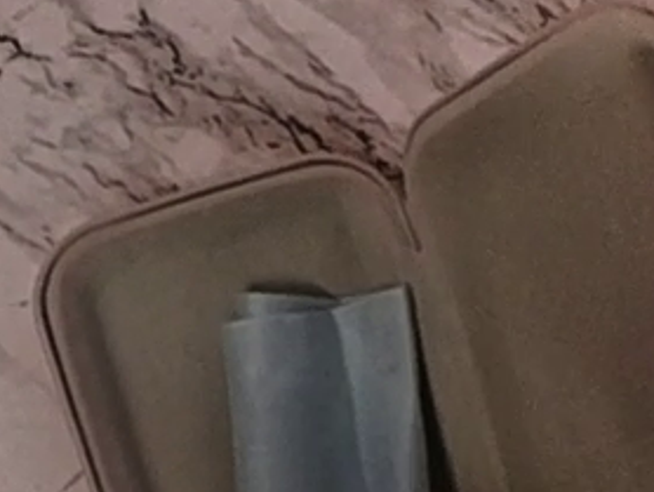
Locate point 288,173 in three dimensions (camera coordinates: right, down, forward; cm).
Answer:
(-0.7, -1.4, 15.1)

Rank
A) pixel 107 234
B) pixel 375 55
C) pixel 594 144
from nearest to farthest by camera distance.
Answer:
pixel 594 144, pixel 107 234, pixel 375 55

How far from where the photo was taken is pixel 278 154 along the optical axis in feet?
0.529

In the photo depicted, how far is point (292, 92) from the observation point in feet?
0.538

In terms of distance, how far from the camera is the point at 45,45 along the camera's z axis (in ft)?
0.502

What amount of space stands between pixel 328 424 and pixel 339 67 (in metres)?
0.073

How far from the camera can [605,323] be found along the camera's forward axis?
0.395 feet

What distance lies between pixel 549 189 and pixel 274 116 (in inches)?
2.46

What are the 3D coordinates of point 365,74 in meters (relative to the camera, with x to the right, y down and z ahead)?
(0.009, -0.036, 0.169)

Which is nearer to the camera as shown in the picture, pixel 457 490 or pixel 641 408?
pixel 641 408

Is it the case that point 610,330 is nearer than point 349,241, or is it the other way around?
point 610,330

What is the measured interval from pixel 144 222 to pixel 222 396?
0.035 m

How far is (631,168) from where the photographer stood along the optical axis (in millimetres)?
106

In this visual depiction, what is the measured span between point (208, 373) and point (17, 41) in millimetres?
76

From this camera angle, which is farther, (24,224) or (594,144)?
(24,224)

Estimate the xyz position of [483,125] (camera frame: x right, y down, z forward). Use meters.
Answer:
(0.025, -0.019, 0.128)

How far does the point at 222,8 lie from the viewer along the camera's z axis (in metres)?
0.163

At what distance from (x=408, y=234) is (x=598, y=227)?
0.044 metres

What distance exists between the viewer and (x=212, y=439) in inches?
5.77

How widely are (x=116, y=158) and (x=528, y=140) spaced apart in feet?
0.256

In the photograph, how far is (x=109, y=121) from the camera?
0.154 m

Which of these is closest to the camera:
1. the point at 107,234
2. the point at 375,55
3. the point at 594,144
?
the point at 594,144

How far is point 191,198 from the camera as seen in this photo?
5.87 inches
